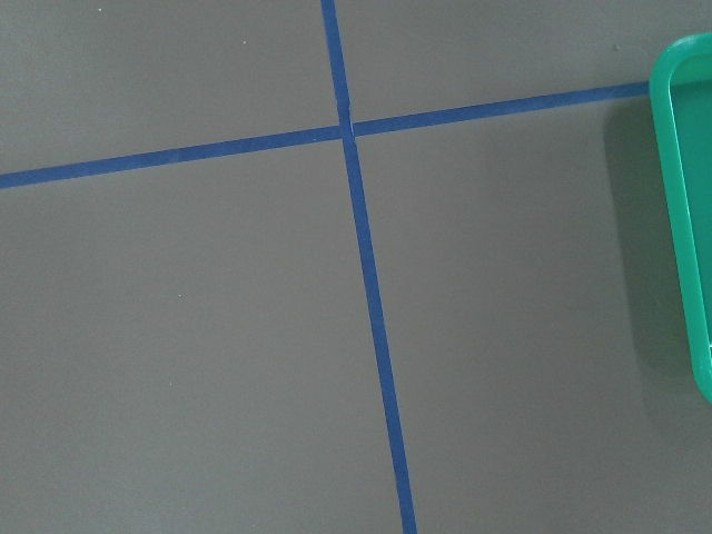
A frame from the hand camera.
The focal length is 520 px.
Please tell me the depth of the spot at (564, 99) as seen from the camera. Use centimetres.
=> 38.1 centimetres
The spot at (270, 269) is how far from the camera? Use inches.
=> 14.8 inches
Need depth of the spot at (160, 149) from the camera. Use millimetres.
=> 372 millimetres
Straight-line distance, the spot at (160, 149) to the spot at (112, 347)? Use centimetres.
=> 14.7 centimetres
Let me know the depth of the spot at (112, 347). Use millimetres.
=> 372 millimetres
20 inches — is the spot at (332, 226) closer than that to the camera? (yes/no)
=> Yes
